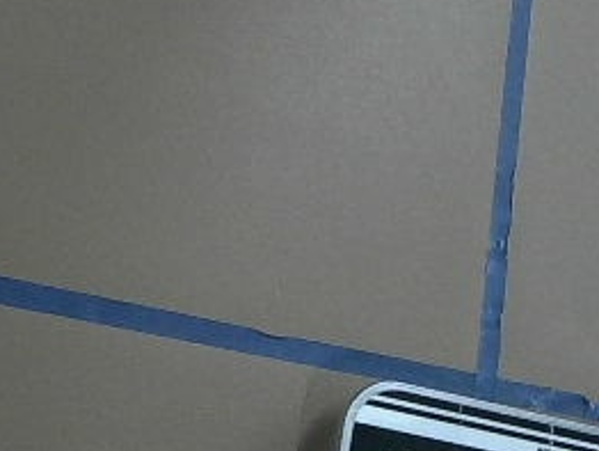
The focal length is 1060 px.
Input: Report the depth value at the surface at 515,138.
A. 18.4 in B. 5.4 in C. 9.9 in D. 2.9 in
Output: A.
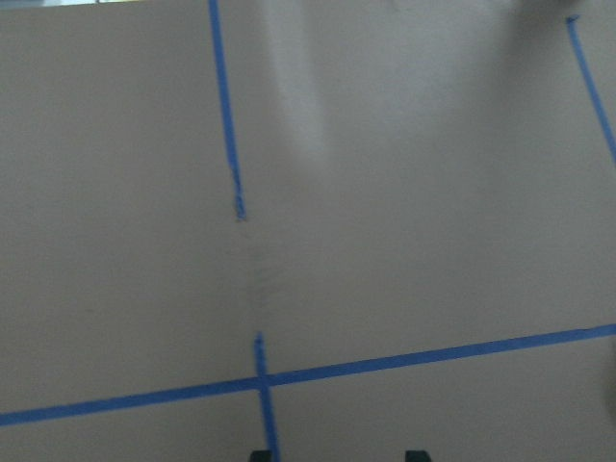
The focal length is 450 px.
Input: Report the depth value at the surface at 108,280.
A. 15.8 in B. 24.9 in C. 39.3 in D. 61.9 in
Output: A.
